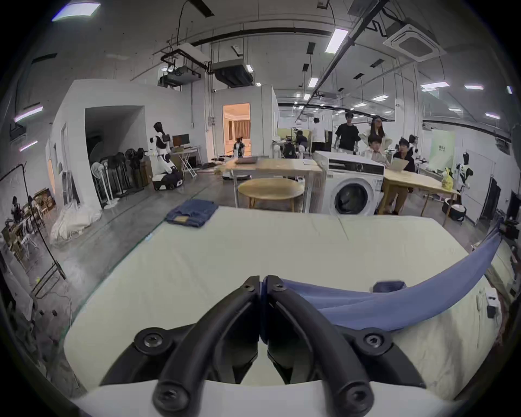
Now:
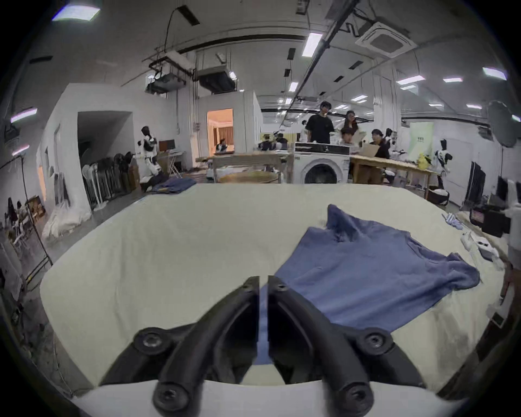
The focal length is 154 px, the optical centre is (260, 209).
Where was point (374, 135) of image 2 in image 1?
[401, 146]
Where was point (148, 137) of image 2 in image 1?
[161, 133]
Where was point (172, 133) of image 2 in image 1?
[187, 127]
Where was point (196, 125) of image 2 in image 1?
[212, 119]
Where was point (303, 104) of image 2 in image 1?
[321, 100]
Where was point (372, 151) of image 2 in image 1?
[400, 166]
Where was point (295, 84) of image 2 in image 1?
[315, 80]
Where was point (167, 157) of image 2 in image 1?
[181, 153]
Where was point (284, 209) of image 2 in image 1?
[332, 273]
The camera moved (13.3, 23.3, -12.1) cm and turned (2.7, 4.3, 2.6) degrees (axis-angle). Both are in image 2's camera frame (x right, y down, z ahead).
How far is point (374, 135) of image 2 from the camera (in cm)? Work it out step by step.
Same point in image 1: (401, 146)
Lens distortion: too large to triangulate
Depth ≈ 199.9 cm
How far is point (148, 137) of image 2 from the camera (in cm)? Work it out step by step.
Same point in image 1: (161, 133)
Lens distortion: too large to triangulate
Depth ≈ 266.1 cm
